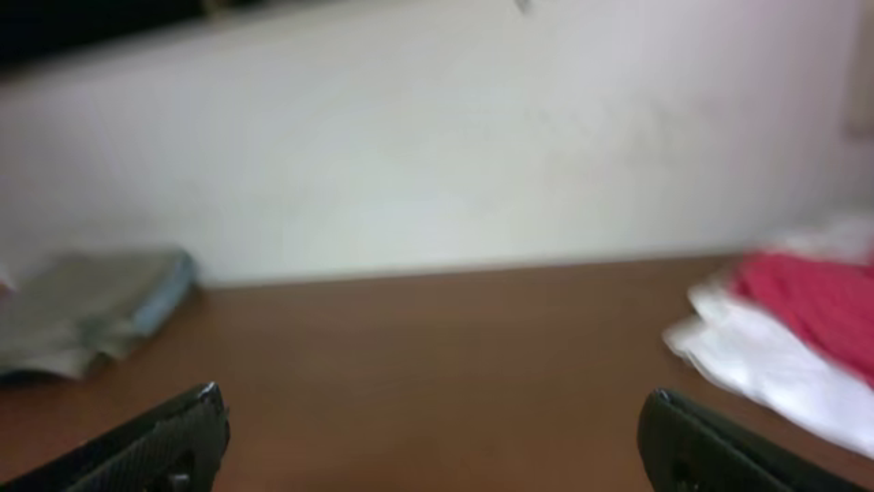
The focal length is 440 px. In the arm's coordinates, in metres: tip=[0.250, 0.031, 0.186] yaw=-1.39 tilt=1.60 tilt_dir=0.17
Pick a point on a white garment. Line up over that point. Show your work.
White garment: at (735, 342)
Where the gripper would land: below the image
Offset right in the image: about 0.222 m
Offset up in the image: about 0.235 m
Image right, in the arm's axes = (cos(yaw), sin(yaw)) = (cos(-1.39), sin(-1.39)) = (0.180, -0.984)
Image up, in the arm's axes = (-sin(yaw), cos(yaw)) = (0.984, 0.180)
Move = offset right * image right + offset up * image up = 0.222 * (0.180, -0.984) + 0.235 * (0.984, 0.180) = (0.271, -0.176) m
Goal = tip + move = (0.250, 0.031) + (0.271, -0.176) = (0.521, -0.145) m
Distance to move = sqrt(0.271^2 + (-0.176)^2) = 0.323 m
Already lined up (within 0.02 m)? 0.323 >= 0.02, so no
